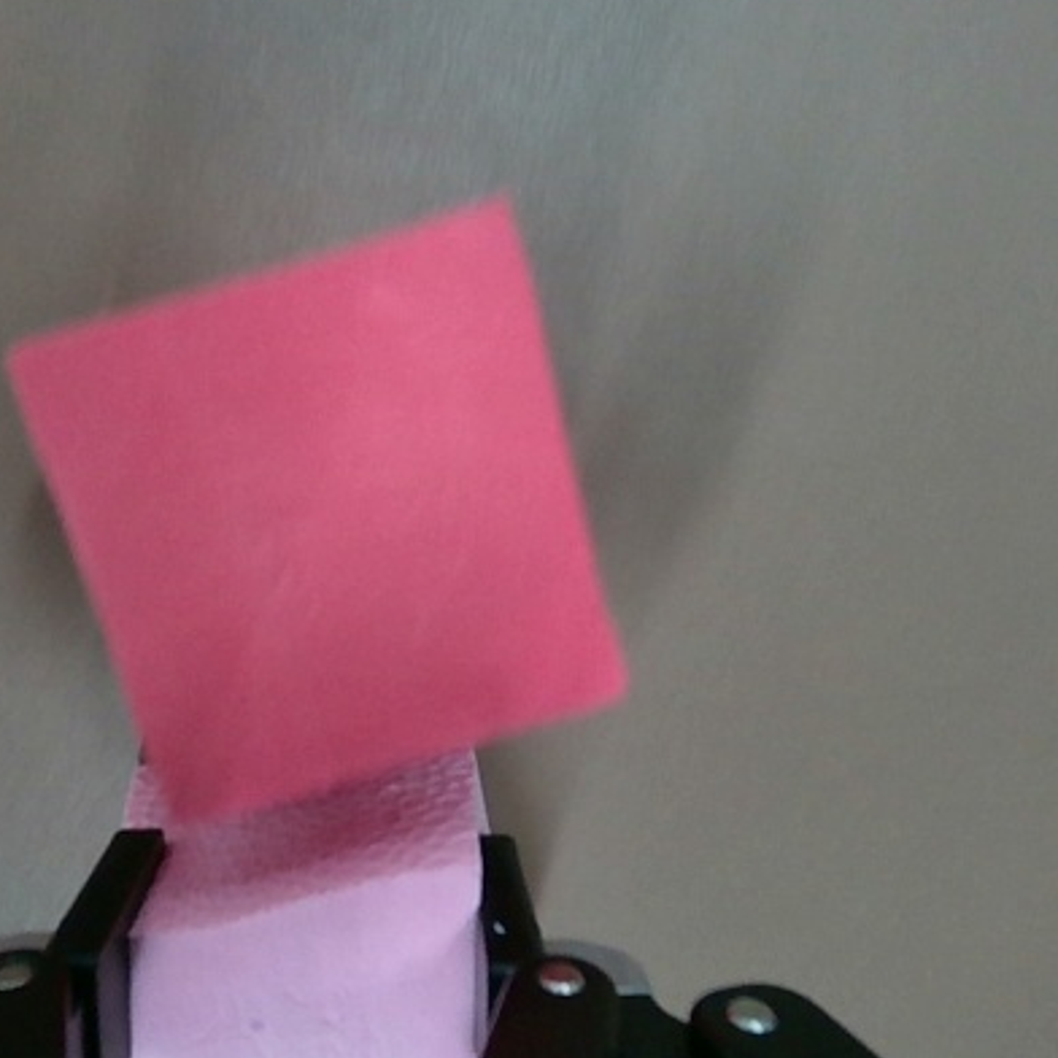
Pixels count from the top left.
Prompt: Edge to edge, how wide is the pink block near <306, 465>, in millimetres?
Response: Somewhere near 58 mm.

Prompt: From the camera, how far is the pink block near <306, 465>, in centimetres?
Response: Approximately 12.1 cm.

